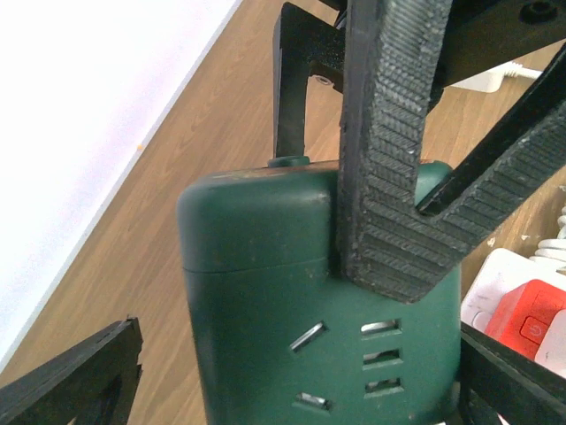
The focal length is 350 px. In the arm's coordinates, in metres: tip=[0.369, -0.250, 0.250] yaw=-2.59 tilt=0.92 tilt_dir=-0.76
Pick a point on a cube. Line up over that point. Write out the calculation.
Cube: pixel (265, 291)
Going straight down, the gripper lands at: (284, 340)
Offset right in the image: about 0.010 m (measured parallel to the ground, though from here the point appears left of the landing spot)
Offset up in the image: about 0.005 m
Image right, in the arm's axes = (cos(yaw), sin(yaw)) = (cos(-2.59), sin(-2.59)) = (-0.852, -0.524)
Image up, in the arm's axes = (-sin(yaw), cos(yaw)) = (0.524, -0.852)
Move = offset right * image right + offset up * image up = 0.010 * (-0.852, -0.524) + 0.005 * (0.524, -0.852) = (-0.006, -0.010) m
New position = tip + move = (0.369, -0.250) + (-0.006, -0.010) = (0.363, -0.260) m
Distance to move = sqrt((-0.006)^2 + (-0.010)^2) = 0.012 m
Already lined up (within 0.02 m)? 0.012 < 0.02, so yes
